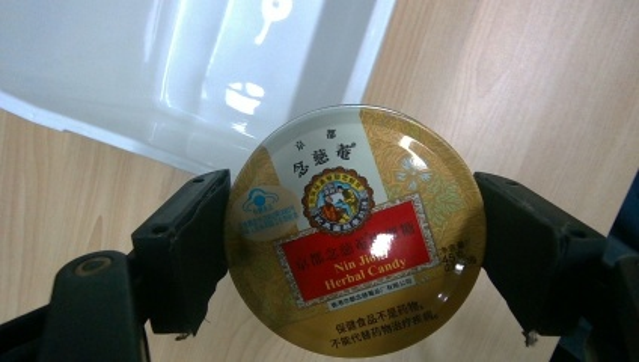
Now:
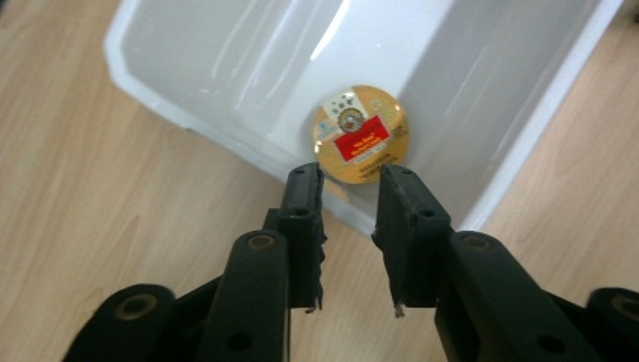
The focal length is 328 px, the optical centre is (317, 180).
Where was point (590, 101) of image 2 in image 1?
[499, 18]
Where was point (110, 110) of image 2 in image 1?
hidden
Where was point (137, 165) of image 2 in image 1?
[87, 171]
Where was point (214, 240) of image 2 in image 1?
hidden
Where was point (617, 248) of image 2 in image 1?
[547, 161]
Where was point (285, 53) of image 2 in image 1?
[193, 35]
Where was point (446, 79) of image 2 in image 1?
[352, 26]
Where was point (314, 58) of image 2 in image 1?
[221, 33]
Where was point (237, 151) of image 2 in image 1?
[107, 141]
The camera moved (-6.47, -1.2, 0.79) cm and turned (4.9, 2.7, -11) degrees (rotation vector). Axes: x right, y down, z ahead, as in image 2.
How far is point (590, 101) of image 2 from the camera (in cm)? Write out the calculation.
Same point in image 1: (499, 18)
Lens distortion: small
Without the rotation = (499, 18) rotated by (-4.9, -2.7, 11) degrees = (497, 89)
Shift in x = 497 - 590 = -93 px
Pixels from centre = 497 - 317 = 180 px
Depth = (focal length × move right - pixels from centre × move ahead) / shift = (328 × (-6.47) - 180 × 0.79) / (-93) = (-2122.16 - 142.2) / (-93) = -2264.36 / (-93) = 24.3 cm
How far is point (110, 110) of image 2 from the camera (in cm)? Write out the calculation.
Same point in image 1: hidden, so can't triangulate
Depth by eye ≈ 27.5 cm
